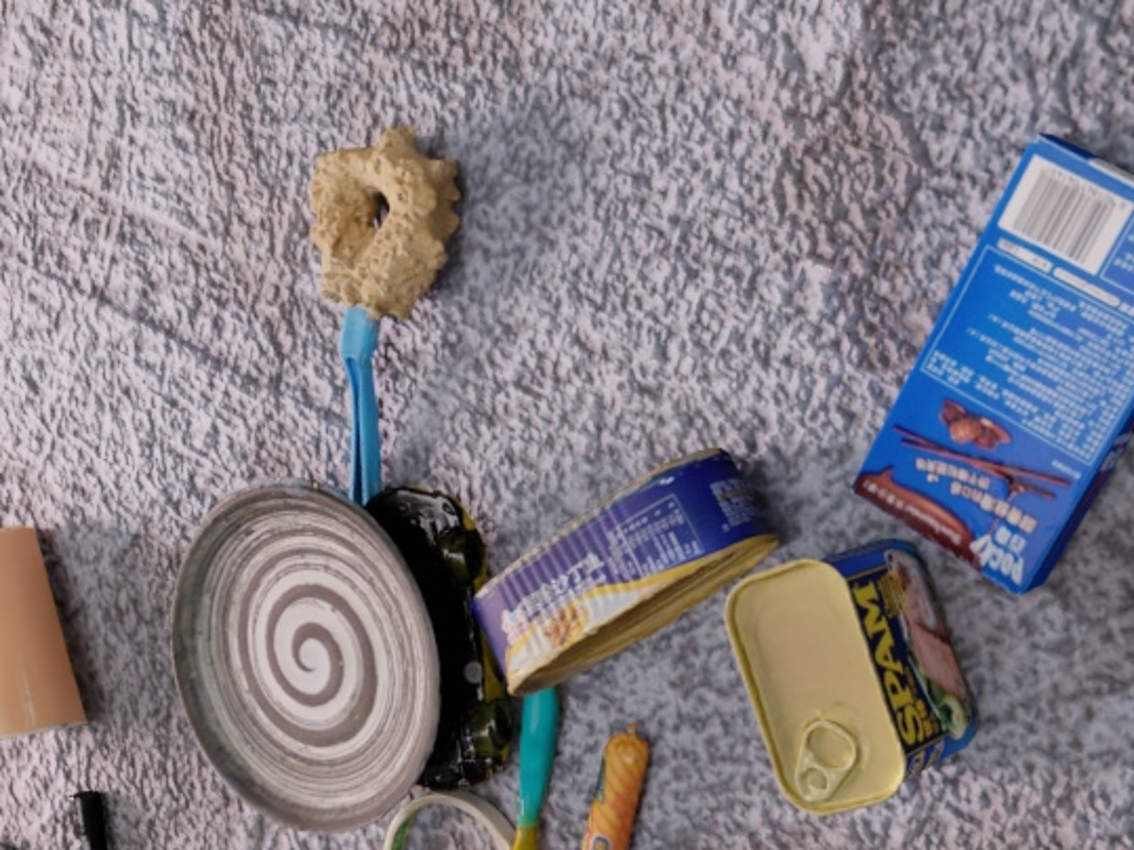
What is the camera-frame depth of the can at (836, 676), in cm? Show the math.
Edge pixels: (801, 559), (883, 801)
Physical size across the line of sight: about 10.5 cm
Size in pixels = sqrt((883 - 801)^2 + (801 - 559)^2) = 256 px
Focal length: about 1930 px
Distance from the camera = focal length * physical size / size in pixels = 1930 * 10.5 / 256 = 79.2 cm
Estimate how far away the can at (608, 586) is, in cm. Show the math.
Edge pixels: (492, 652), (754, 490)
Physical size across the line of sight: about 13.8 cm
Size in pixels = sqrt((754 - 492)^2 + (652 - 490)^2) = 308 px
Distance from the camera = focal length * physical size / size in pixels = 1930 * 13.8 / 308 = 86.5 cm
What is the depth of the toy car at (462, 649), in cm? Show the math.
Edge pixels: (417, 487), (474, 786)
Physical size across the line of sight: about 15.1 cm
Size in pixels = sqrt((474 - 417)^2 + (786 - 487)^2) = 304 px
Distance from the camera = focal length * physical size / size in pixels = 1930 * 15.1 / 304 = 95.9 cm
